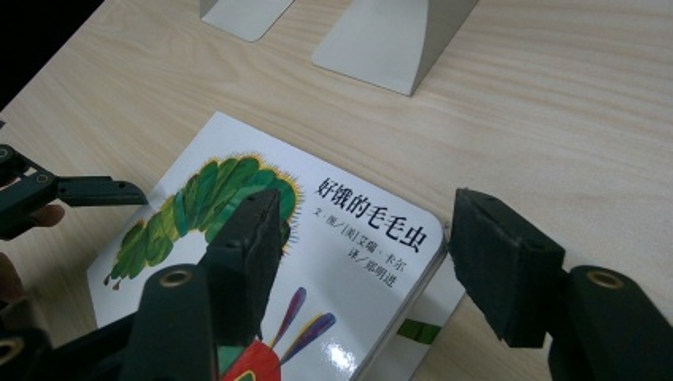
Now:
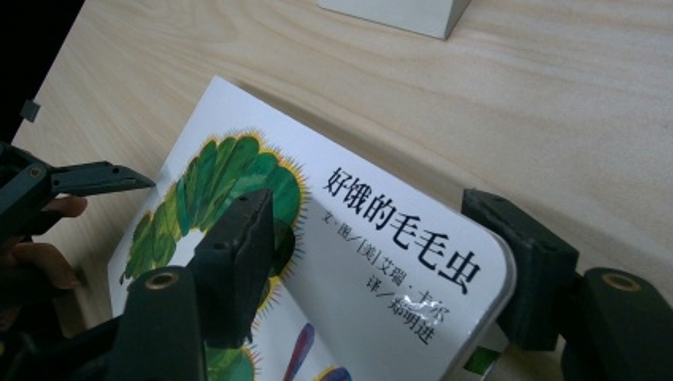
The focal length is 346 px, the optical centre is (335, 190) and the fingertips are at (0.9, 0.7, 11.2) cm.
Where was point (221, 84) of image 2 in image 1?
[223, 117]
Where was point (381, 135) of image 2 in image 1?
[361, 159]
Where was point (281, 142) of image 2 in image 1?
[279, 161]
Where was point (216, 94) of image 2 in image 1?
[218, 124]
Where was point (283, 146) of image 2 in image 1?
[280, 164]
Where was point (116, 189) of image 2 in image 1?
[116, 203]
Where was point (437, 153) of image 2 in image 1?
[403, 172]
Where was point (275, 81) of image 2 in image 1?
[272, 116]
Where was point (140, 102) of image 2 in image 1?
[133, 126]
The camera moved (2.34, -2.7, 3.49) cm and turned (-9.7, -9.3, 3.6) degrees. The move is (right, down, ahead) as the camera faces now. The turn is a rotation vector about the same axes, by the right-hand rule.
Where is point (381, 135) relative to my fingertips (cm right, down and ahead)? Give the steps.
Match in image 1: (361, 159)
Lens distortion: small
Corrected for the turn = (361, 159) rotated by (9.7, 9.3, -3.6) degrees = (416, 93)
Disparity in y = 93 − 135 = -42 px
Pixels from centre = 93 − 190 = -97 px
Depth = (focal length × move down − pixels from centre × move ahead) / disparity = (346 × (-2.7) − (-97) × 3.49) / (-42) = (-934.2 − (-338.53)) / (-42) = -595.67 / (-42) = 14.2 cm
Right of the camera = (x − centre x) × depth / focal length = (381 − 335) × 14.2 / 346 = 1.9 cm
Down from the camera = (y − centre y) × depth / focal length = (135 − 190) × 14.2 / 346 = -2.3 cm
From the fingertips = (right, down, depth) − fingertips = (1.9, -2.3, 14.2) − (0.9, 0.7, 11.2) = (1.0, -3.0, 3.0) cm
Would closing now pinch that exact spot? no
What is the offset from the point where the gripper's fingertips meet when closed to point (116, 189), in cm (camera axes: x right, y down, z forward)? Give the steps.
Match in image 1: (116, 203)
Lens distortion: small
Corrected for the turn = (116, 203) rotated by (9.7, 9.3, -3.6) degrees = (187, 156)
Disparity in x = 187 − 116 = 71 px
Pixels from centre = 187 − 335 = -148 px
Depth = (focal length × move right − pixels from centre × move ahead) / disparity = (346 × 2.34 − (-148) × 3.49) / 71 = (809.64 − (-516.52)) / 71 = 1326.16 / 71 = 18.7 cm
Right of the camera = (x − centre x) × depth / focal length = (116 − 335) × 18.7 / 346 = -11.8 cm
Down from the camera = (y − centre y) × depth / focal length = (189 − 190) × 18.7 / 346 = -0.1 cm
From the fingertips = (right, down, depth) − fingertips = (-11.8, -0.1, 18.7) − (0.9, 0.7, 11.2) = (-12.7, -0.8, 7.5) cm
Would closing now pinch that exact spot? no
